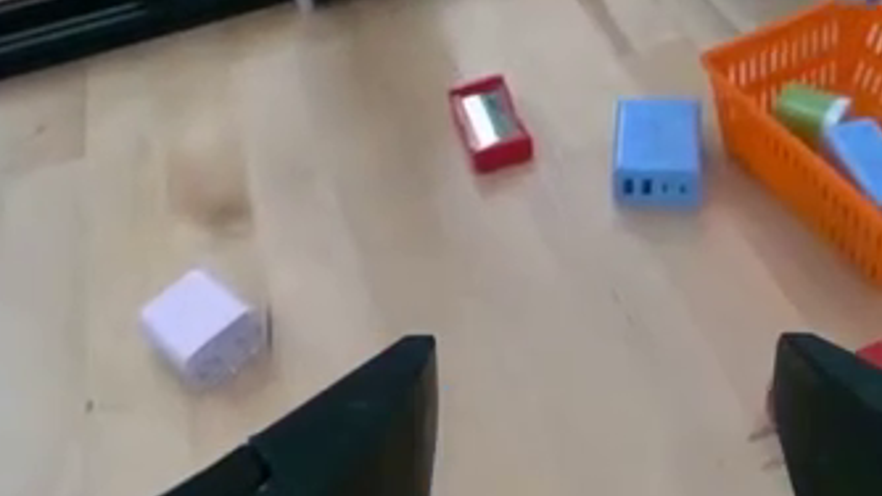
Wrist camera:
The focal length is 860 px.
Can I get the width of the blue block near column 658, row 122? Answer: I'd say 4 cm.
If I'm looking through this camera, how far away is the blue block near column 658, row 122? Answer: Estimated at 46 cm.
